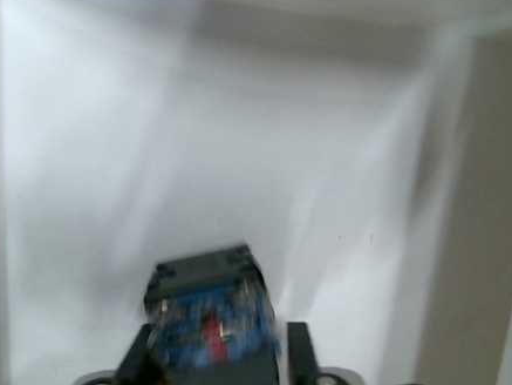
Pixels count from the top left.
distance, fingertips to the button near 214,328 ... 1.1 centimetres
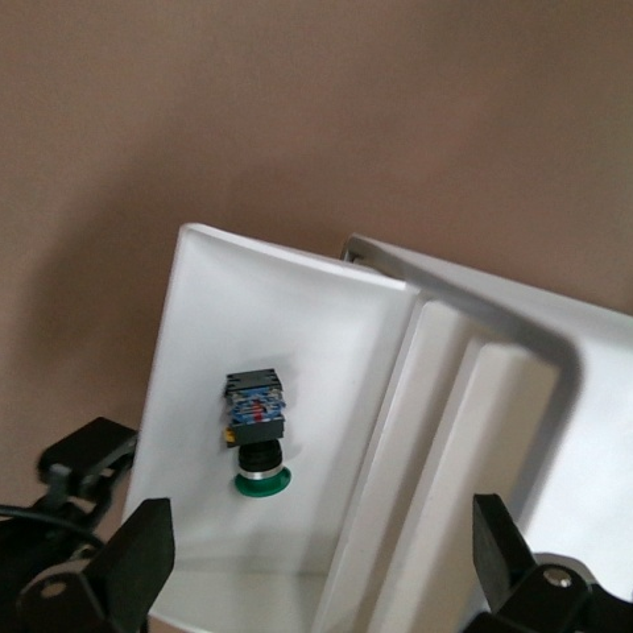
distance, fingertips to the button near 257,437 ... 16.8 centimetres
